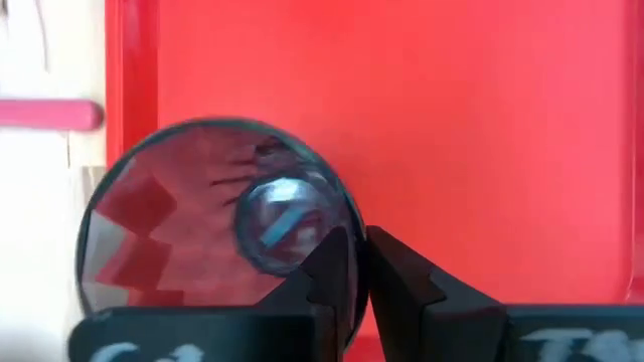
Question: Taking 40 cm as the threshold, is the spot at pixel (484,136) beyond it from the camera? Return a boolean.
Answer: false

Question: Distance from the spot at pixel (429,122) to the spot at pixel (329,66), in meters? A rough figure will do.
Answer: 0.07 m

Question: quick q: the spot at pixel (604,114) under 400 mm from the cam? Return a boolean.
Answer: true

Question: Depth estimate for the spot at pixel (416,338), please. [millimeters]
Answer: 61 mm

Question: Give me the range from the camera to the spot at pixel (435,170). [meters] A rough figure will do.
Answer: 0.21 m

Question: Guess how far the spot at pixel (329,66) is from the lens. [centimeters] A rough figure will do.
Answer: 21 cm

